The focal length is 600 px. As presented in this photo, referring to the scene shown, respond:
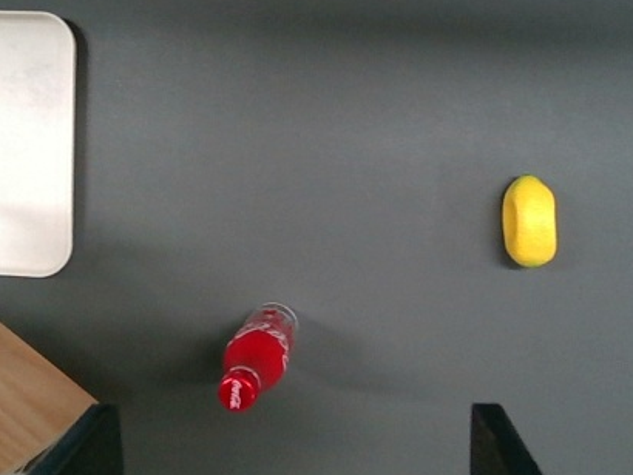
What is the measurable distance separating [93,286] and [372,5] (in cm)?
40.3

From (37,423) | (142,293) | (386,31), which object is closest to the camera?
(37,423)

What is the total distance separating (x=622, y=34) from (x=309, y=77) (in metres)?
0.309

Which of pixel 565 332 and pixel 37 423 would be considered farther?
pixel 565 332

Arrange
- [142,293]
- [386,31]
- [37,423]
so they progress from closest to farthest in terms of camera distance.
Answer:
1. [37,423]
2. [386,31]
3. [142,293]

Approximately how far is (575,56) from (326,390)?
1.366 ft

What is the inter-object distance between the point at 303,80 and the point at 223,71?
3.20 inches

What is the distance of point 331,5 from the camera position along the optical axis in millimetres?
577

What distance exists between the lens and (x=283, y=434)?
62.6 cm

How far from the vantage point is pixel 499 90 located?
0.576 m

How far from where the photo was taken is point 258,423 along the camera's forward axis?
62.6cm

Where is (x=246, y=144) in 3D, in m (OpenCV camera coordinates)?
(-0.070, -0.094, 0.597)

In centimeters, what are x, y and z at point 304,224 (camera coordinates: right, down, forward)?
(-1.2, -1.4, 60.2)

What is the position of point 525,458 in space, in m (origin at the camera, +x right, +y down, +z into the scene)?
(0.040, 0.042, 0.113)

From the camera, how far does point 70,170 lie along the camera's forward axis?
0.611 metres

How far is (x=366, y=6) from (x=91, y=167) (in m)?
0.322

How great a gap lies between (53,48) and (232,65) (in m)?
0.185

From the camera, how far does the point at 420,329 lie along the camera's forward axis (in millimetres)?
605

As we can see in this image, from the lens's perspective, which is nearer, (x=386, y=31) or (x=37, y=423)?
(x=37, y=423)

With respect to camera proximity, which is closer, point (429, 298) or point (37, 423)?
point (37, 423)

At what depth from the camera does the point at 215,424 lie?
2.067 feet

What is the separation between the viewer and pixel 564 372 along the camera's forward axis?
1.968 feet

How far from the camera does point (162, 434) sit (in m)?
0.635
